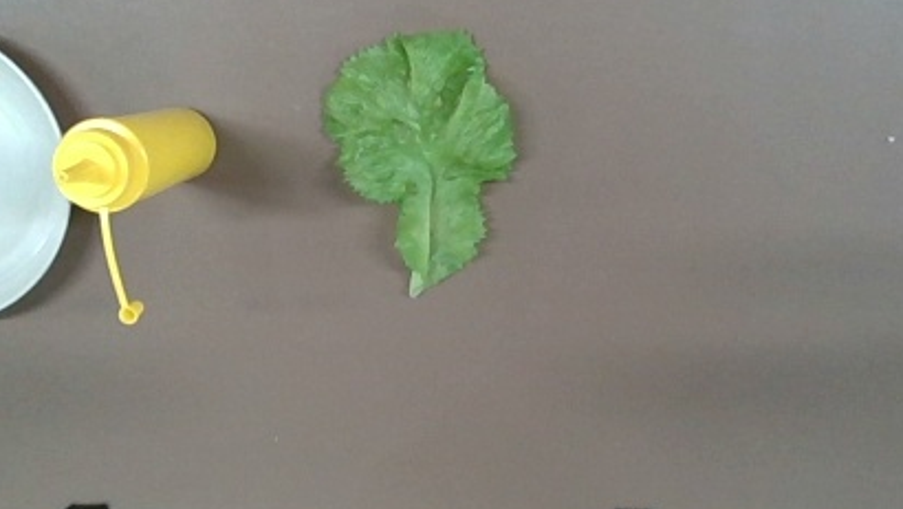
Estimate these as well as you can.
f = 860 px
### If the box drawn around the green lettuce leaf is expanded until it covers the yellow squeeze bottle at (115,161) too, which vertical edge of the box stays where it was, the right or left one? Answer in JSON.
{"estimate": "right"}

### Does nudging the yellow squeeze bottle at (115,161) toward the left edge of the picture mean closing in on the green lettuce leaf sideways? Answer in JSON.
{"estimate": "no"}

